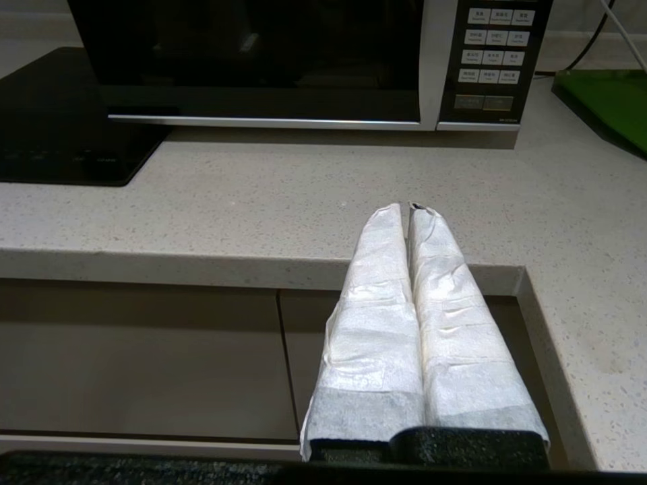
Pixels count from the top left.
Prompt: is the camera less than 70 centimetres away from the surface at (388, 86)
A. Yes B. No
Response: A. Yes

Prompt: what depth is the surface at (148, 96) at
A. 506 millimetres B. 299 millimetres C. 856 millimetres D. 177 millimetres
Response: A. 506 millimetres

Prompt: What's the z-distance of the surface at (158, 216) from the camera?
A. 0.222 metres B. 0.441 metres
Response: B. 0.441 metres

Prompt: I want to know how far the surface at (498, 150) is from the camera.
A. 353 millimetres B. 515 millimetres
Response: B. 515 millimetres

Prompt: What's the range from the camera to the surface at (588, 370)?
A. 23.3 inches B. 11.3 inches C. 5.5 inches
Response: B. 11.3 inches

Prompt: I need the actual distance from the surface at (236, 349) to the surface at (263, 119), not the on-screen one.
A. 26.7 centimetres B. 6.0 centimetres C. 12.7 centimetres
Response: A. 26.7 centimetres

